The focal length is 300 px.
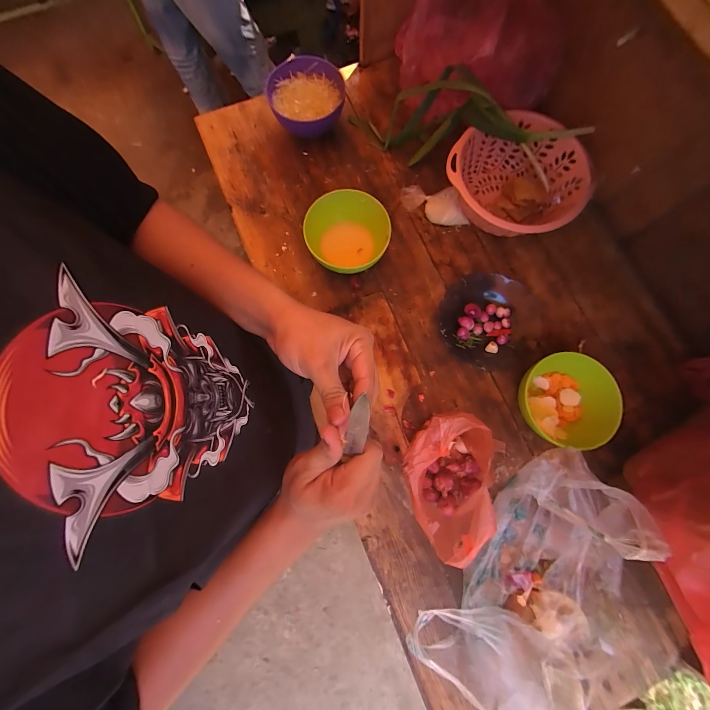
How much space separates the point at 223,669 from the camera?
1.12 meters

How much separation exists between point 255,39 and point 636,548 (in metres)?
1.57

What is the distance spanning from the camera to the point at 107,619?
154 mm

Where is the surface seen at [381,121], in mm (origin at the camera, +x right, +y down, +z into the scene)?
(59, -506, 649)

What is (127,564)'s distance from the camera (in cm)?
16.7

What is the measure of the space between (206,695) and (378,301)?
1586 millimetres

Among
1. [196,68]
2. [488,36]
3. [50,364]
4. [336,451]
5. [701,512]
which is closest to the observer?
[50,364]

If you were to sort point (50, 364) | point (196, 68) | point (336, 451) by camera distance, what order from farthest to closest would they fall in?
point (196, 68)
point (336, 451)
point (50, 364)

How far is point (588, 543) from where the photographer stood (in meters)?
0.39

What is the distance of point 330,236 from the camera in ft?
1.88

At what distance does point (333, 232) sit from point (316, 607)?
1351mm

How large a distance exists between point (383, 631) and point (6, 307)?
58.43 inches

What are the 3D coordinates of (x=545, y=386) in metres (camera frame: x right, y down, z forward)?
(0.337, 0.056, 0.531)

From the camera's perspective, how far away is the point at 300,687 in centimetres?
109.9

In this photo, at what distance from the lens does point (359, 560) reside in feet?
4.02

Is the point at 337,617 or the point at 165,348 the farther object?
the point at 337,617

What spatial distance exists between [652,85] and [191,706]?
213.2 cm

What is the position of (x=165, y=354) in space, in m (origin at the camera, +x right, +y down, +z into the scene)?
(-0.135, 0.000, 0.213)

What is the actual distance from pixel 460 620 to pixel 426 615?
43mm

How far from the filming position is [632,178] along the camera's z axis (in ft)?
1.74

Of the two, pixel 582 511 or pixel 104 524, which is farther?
pixel 582 511

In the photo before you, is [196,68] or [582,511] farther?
[196,68]

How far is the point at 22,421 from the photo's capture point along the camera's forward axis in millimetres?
137
